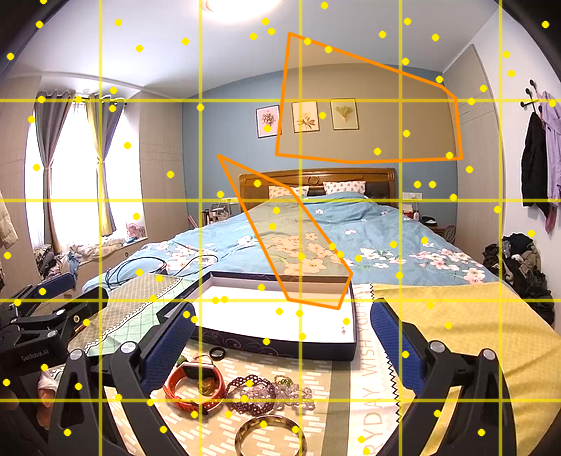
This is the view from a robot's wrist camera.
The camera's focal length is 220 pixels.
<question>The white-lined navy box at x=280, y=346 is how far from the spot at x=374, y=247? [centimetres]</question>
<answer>83.9</answer>
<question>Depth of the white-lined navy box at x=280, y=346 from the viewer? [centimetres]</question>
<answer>24.3</answer>
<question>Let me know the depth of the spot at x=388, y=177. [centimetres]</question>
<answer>206.1</answer>
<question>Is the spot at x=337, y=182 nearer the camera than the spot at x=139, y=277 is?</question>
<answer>No.</answer>
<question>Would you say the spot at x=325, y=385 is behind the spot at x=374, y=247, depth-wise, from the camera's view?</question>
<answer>No.</answer>
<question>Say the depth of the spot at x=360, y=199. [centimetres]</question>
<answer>190.5</answer>
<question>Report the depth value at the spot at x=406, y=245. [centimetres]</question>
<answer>92.9</answer>
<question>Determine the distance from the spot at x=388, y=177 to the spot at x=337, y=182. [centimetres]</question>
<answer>57.3</answer>
